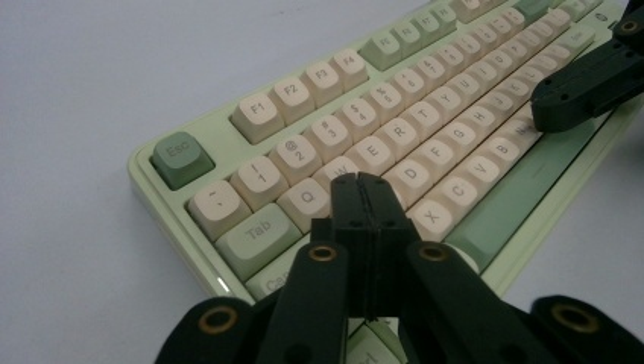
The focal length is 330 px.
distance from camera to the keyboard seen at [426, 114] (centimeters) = 16.1
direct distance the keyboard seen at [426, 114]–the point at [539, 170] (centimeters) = 5.8
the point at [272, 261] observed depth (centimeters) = 11.8
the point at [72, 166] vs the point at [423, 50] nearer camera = point at [72, 166]
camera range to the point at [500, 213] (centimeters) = 13.7
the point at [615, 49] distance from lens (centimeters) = 14.5
